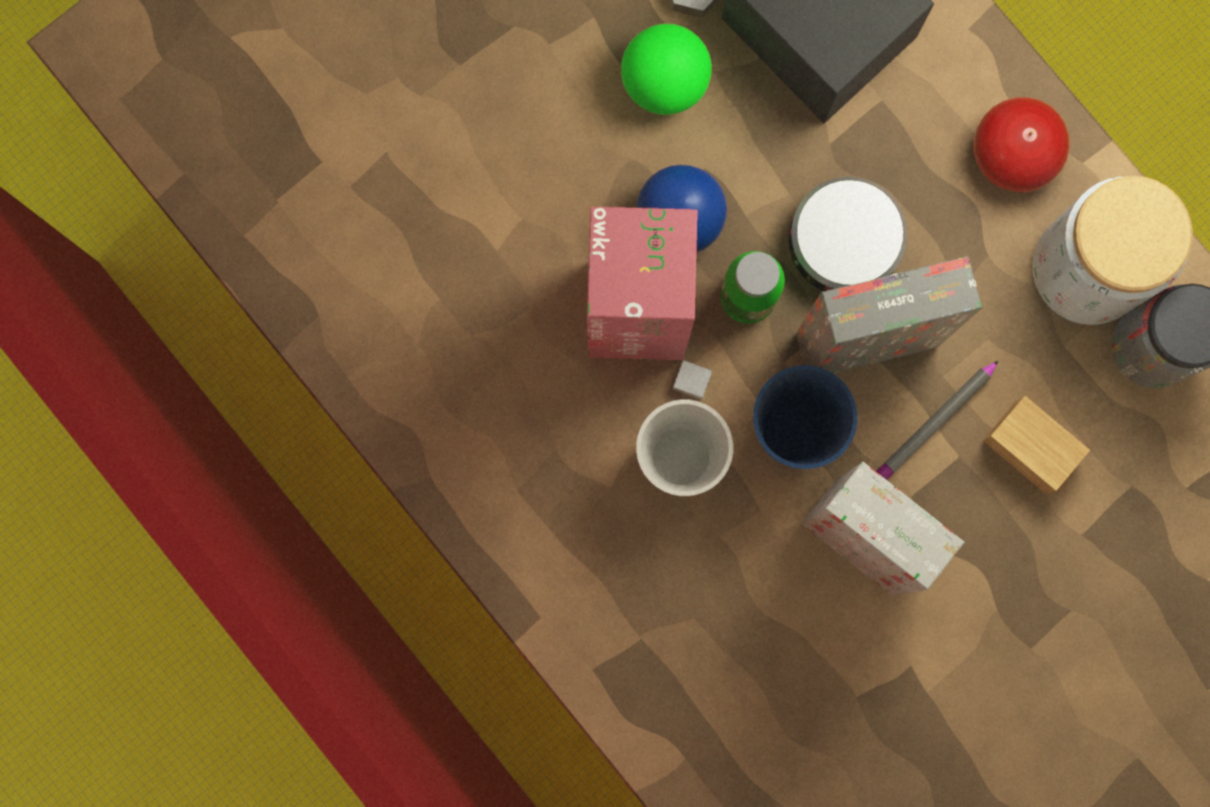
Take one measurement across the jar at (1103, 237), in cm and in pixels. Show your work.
True size ≈ 8.4 cm
Endpoints: (1078, 199), (1145, 300)
Size in pixels = √((1145 - 1078)² + (300 - 199)²) = 121 px
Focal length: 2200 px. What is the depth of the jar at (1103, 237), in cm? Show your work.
Depth = focal length · true size / size in pixels = 2200 · 8.4 / 121 = 152.7 cm
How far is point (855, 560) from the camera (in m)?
1.583
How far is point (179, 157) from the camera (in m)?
1.653
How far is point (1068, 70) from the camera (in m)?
2.309
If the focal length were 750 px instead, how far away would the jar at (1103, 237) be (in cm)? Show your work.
Depth = focal length · true size / size in pixels = 750 · 8.4 / 121 = 52.1 cm
